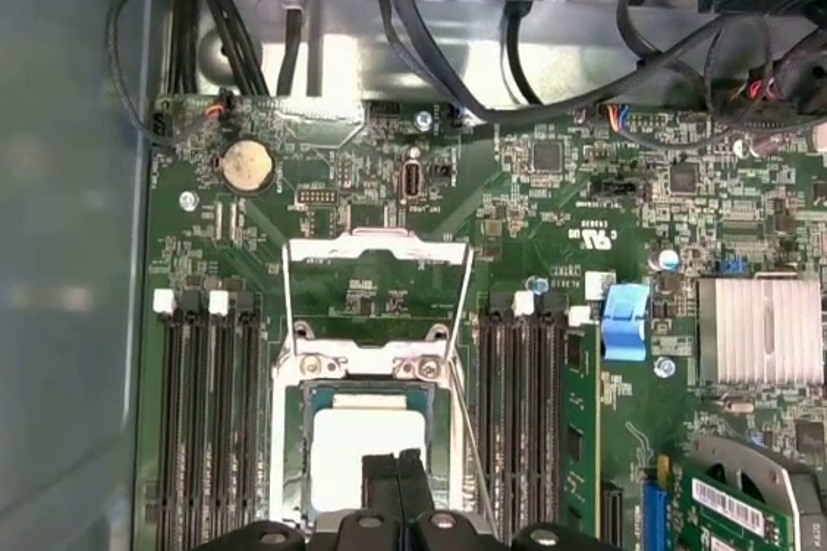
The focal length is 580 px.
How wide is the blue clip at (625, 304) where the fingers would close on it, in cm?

1.7 centimetres.

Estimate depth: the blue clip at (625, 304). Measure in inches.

9.1 inches.

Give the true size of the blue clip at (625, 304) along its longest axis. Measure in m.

0.030 metres.

